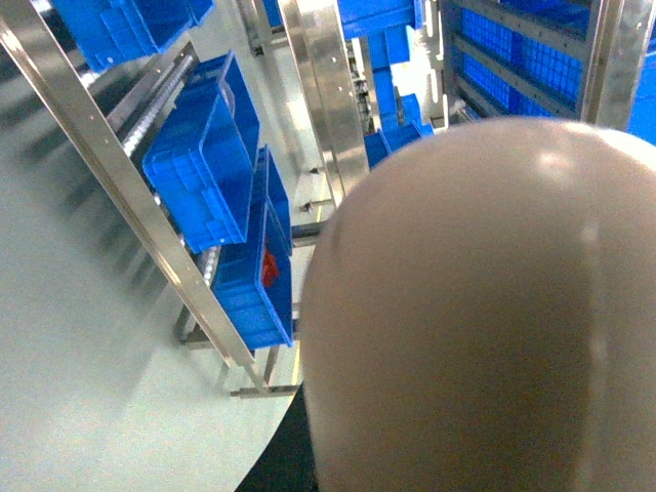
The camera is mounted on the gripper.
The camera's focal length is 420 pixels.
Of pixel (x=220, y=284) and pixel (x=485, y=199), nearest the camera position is pixel (x=485, y=199).
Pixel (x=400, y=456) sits 6.8 cm from the camera.
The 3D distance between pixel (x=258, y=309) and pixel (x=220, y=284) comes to 15.3 cm.
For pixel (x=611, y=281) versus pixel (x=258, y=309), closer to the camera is pixel (x=611, y=281).
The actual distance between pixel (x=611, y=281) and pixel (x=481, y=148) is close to 2.9 cm.
